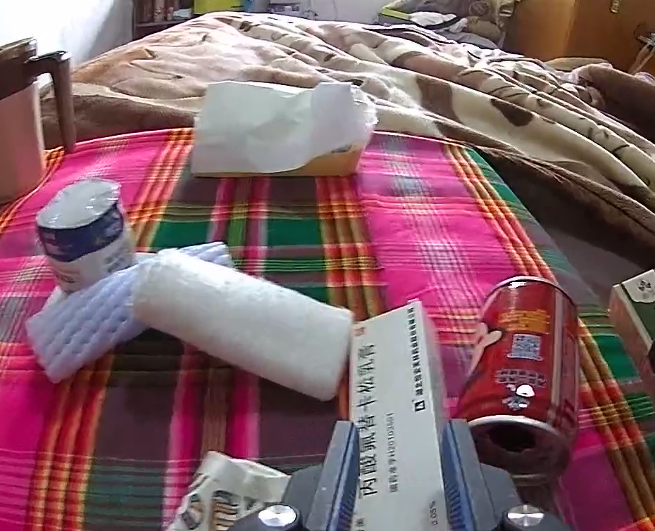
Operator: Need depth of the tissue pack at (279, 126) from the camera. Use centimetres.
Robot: ~31.7 cm.
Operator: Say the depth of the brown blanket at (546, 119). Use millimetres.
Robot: ~649 mm.
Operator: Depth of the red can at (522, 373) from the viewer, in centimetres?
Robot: ~14.5 cm.
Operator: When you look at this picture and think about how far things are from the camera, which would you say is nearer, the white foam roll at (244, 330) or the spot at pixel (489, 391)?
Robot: The spot at pixel (489, 391).
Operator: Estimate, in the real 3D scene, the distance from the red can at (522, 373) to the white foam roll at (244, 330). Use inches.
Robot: ~4.5 in.
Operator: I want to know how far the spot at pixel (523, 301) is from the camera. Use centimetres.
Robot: ~17.8 cm.
